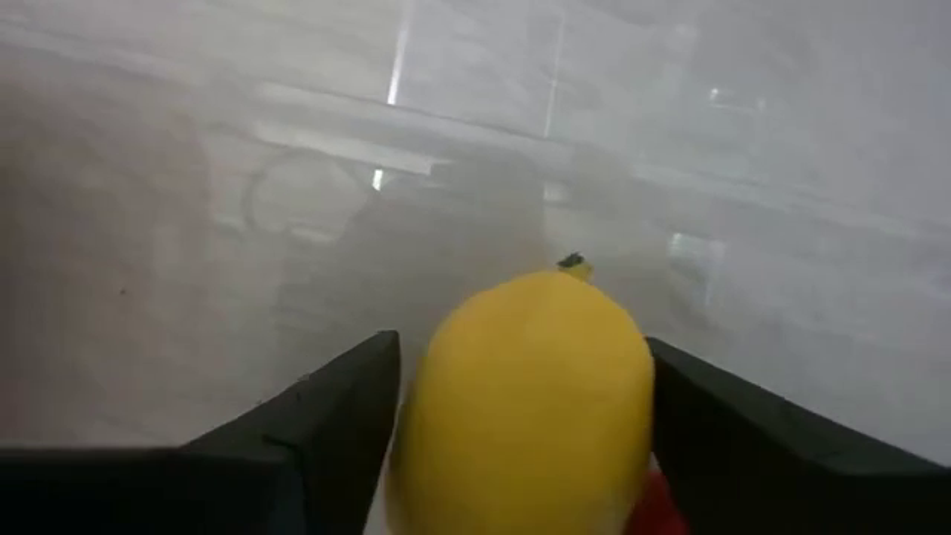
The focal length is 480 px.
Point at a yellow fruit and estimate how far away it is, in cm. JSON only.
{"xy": [532, 390], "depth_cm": 8.5}
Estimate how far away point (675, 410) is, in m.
0.088
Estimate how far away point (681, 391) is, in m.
0.086
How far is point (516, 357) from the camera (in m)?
0.087
